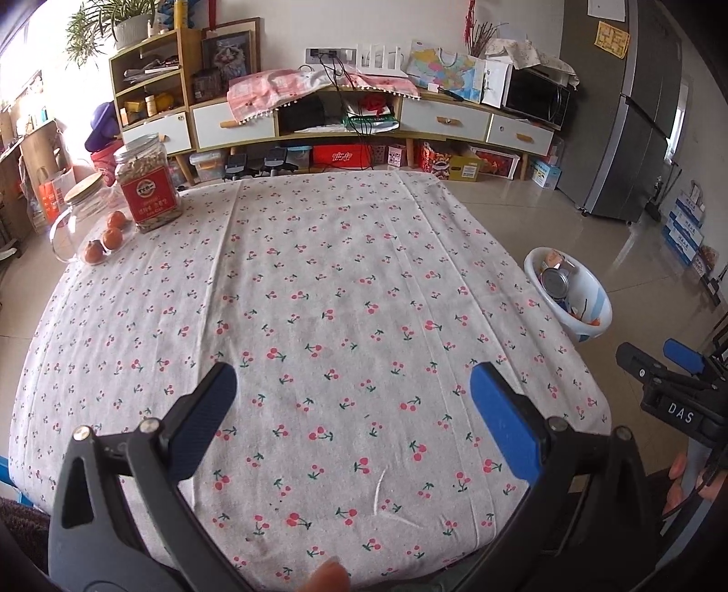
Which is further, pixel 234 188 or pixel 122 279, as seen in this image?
pixel 234 188

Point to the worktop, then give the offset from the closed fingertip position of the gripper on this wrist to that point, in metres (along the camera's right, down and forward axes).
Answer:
(318,283), offset (-0.038, -0.039, 0.184)

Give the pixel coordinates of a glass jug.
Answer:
(74,213)

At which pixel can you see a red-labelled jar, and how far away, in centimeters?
(145,185), 32.7 centimeters

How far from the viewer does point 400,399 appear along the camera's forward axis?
0.733ft

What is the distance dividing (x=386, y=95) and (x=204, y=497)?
1.432 meters

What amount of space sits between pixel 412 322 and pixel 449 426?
0.372 feet

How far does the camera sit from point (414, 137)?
1.170 metres

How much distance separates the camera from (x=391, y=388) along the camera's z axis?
9.11 inches

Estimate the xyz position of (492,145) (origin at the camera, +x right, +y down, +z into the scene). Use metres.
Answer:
(0.776, -0.774, 1.264)

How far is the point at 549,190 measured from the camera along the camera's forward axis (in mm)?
1386

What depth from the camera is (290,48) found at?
975mm

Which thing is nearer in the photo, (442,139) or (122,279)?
(122,279)

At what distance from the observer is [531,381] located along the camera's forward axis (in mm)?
227

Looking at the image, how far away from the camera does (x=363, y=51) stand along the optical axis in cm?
99.8

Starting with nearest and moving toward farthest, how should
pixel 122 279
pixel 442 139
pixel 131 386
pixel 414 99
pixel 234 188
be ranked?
pixel 131 386, pixel 122 279, pixel 234 188, pixel 414 99, pixel 442 139

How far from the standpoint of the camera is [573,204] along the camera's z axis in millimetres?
1296

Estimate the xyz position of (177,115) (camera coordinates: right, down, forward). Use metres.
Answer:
(-0.754, -0.736, 0.866)

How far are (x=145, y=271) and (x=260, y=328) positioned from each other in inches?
8.22

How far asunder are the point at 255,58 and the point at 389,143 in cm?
82.4
